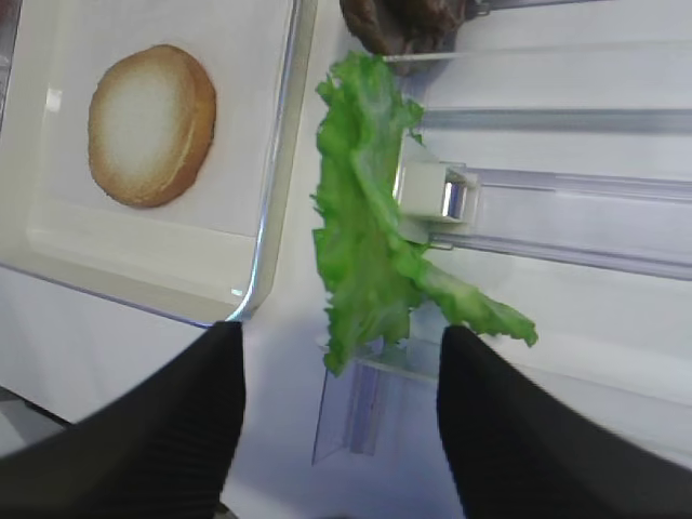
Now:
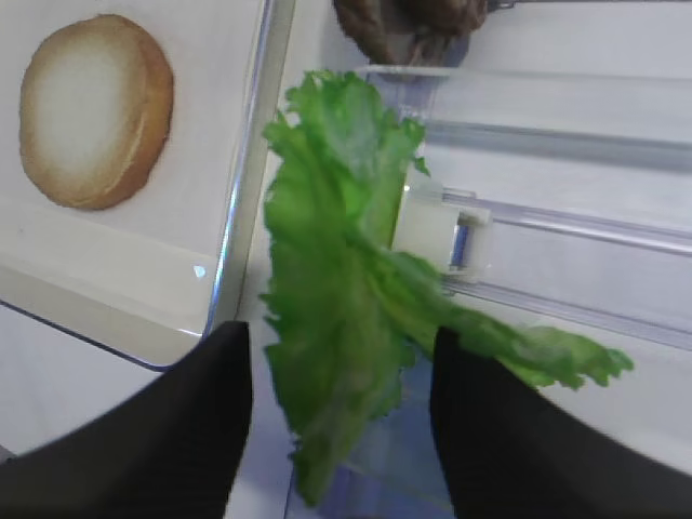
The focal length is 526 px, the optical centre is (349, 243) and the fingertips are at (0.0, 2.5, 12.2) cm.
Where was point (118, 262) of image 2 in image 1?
[171, 249]
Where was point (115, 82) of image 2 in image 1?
[168, 99]
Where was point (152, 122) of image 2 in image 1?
[200, 128]
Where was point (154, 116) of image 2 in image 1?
[201, 123]
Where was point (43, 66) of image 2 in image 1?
[108, 90]
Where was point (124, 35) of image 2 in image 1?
[175, 60]
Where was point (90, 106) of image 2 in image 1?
[148, 119]
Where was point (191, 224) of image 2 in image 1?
[233, 211]
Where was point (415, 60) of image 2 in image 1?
[408, 52]
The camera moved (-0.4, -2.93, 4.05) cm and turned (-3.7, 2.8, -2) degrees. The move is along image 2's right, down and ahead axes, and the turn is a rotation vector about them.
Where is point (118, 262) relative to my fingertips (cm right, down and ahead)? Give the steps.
In image 1: (171, 249)
Lens distortion: small
Corrected for the turn = (171, 249) rotated by (3.7, -2.8, 2) degrees = (142, 208)
Parallax in y = 208 - 262 = -54 px
Pixels from centre = 208 - 243 = -35 px
Depth = (focal length * move down - pixels from centre * move ahead) / parallax = (526 * (-2.93) - (-35) * 4.05) / (-54) = (-1541.18 - (-141.75)) / (-54) = -1399.43 / (-54) = 25.9 cm
Right of the camera = (x - centre x) * depth / focal length = (118 - 349) * 25.9 / 526 = -11.4 cm
Down from the camera = (y - centre y) * depth / focal length = (262 - 243) * 25.9 / 526 = 0.9 cm
From the fingertips = (right, down, depth) - fingertips = (-11.4, 0.9, 25.9) - (0.0, 2.5, 12.2) = (-11.4, -1.6, 13.7) cm
Between the fingers? no
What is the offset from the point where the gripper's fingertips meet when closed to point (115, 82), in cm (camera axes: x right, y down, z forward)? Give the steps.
In image 1: (168, 99)
Lens distortion: small
Corrected for the turn = (168, 99) rotated by (3.7, -2.8, 2) degrees = (141, 52)
Parallax in y = 52 - 82 = -30 px
Pixels from centre = 52 - 243 = -191 px
Depth = (focal length * move down - pixels from centre * move ahead) / parallax = (526 * (-2.93) - (-191) * 4.05) / (-30) = (-1541.18 - (-773.55)) / (-30) = -767.63 / (-30) = 25.6 cm
Right of the camera ~ -11.2 cm
Down from the camera ~ -7.7 cm
From the fingertips = (right, down, depth) - fingertips = (-11.2, -7.7, 25.6) - (0.0, 2.5, 12.2) = (-11.2, -10.2, 13.4) cm
Between the fingers? no
